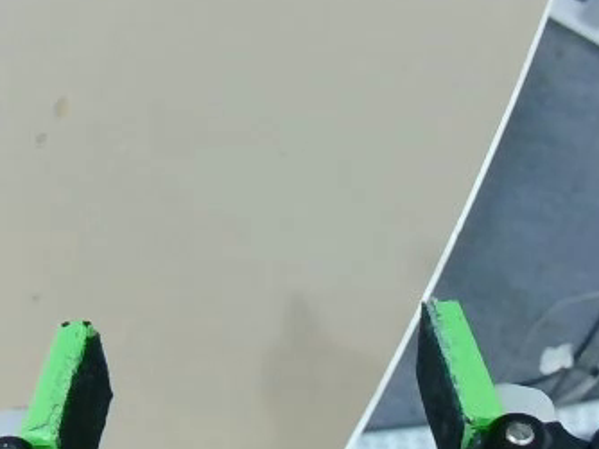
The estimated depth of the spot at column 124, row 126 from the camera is 13.5 in.
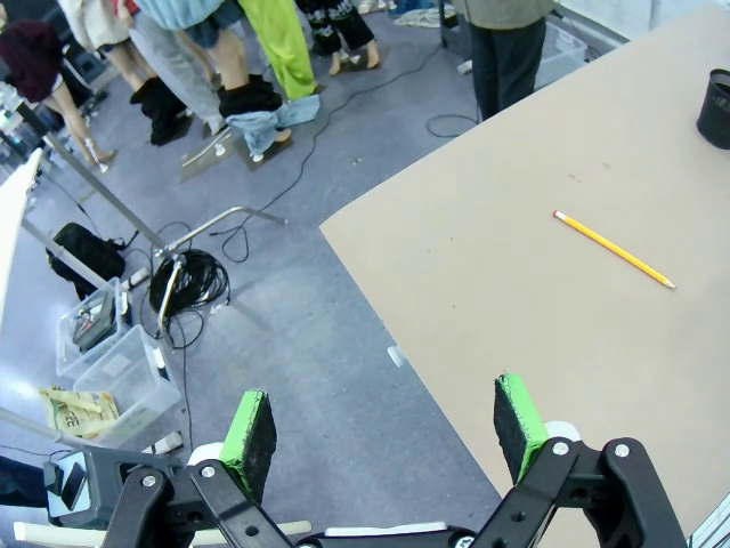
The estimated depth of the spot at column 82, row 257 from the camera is 73.7 in.
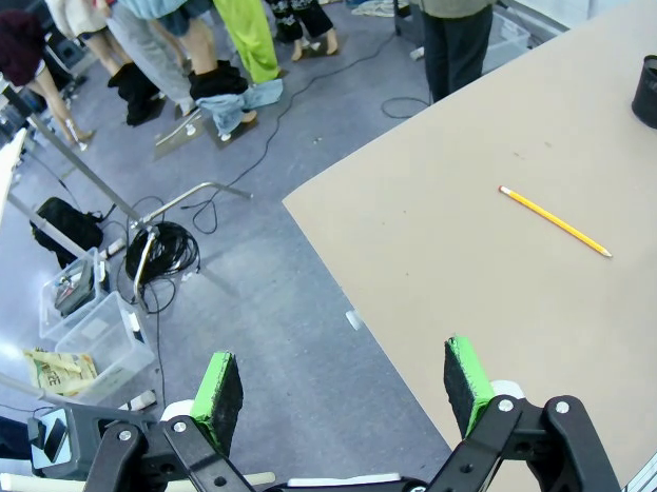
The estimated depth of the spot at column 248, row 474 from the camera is 47.6 in.
